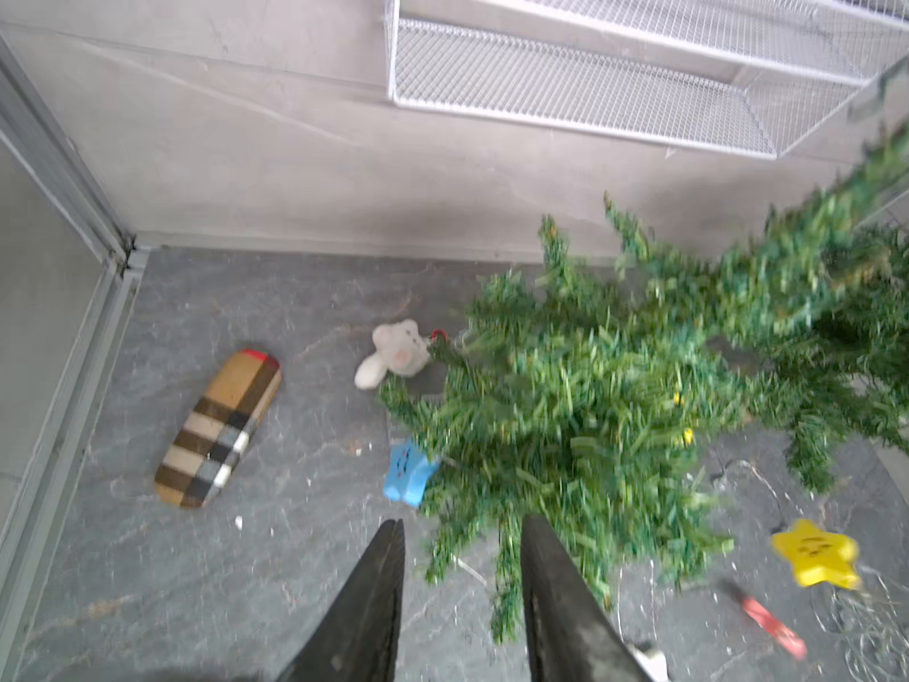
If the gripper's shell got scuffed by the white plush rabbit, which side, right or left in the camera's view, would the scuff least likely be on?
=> Right
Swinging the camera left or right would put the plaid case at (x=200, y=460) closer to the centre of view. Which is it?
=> Left
